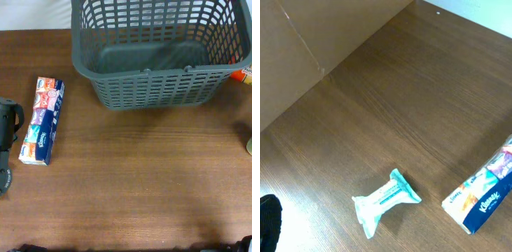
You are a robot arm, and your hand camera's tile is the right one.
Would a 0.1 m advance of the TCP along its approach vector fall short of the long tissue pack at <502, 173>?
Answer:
yes
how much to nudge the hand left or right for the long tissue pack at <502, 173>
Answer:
right by 173 mm
